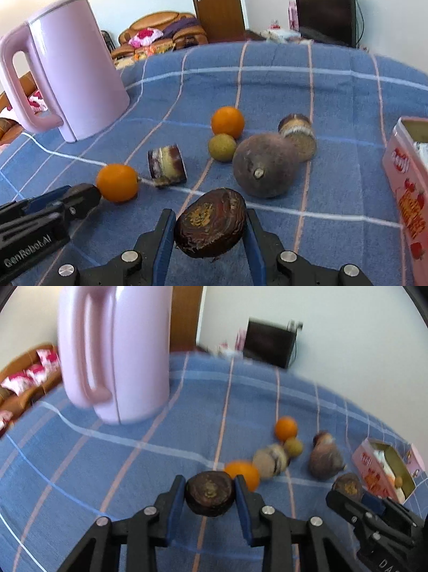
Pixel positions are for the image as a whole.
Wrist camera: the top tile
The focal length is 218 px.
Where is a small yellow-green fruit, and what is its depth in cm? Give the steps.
Position in the image: (222, 146)
Edges: (216, 160), (226, 134)
Size in the image = √((226 − 216)² + (160 − 134)²) = 28 px
True size ≈ 2.6 cm
Depth = focal length × true size ÷ size in the image = 218 × 2.6 ÷ 28 = 20.2 cm
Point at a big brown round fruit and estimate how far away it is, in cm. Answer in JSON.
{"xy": [264, 164], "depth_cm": 13.9}
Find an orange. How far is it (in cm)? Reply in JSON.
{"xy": [118, 187], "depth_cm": 17.3}
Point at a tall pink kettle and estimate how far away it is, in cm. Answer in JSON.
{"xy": [74, 71], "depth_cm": 24.5}
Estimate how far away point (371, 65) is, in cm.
19.1
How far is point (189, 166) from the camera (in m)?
0.207
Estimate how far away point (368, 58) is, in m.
0.195
